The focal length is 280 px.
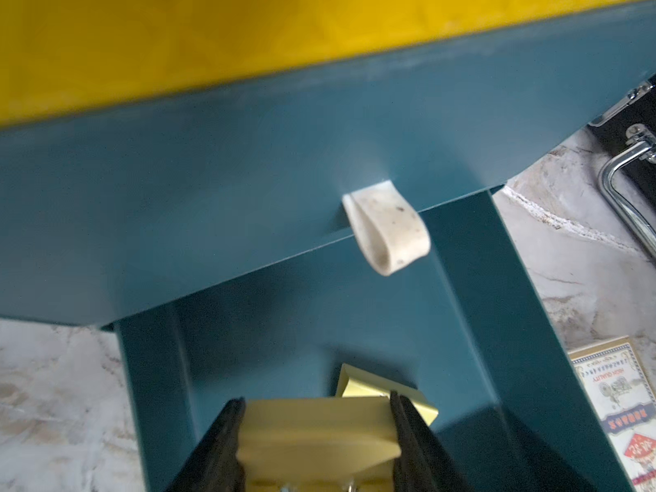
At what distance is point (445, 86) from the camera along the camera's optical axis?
0.162ft

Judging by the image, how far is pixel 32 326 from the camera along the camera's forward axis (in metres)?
0.15

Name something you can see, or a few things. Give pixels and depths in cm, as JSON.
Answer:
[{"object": "yellow binder clip", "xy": [313, 429], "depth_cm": 7.6}]

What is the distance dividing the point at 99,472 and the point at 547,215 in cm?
34.0

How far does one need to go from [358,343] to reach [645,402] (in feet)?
0.59

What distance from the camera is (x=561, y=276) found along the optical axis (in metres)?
0.22

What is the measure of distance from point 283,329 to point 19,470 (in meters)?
0.14

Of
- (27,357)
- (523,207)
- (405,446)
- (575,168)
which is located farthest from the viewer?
(575,168)

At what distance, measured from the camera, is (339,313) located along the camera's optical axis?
177mm

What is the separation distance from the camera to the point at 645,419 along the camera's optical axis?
17.2 cm

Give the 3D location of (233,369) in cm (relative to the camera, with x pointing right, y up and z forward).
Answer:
(-5.5, -6.7, 15.5)

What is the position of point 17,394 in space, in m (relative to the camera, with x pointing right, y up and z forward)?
(-0.165, -0.074, 0.137)

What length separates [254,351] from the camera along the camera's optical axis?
16.0cm

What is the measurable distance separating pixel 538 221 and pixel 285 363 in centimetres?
22.2

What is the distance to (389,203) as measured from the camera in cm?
7.0

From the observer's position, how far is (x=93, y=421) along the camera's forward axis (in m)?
0.14

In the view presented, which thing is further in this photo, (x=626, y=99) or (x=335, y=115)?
(x=626, y=99)

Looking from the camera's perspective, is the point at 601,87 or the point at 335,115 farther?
the point at 601,87
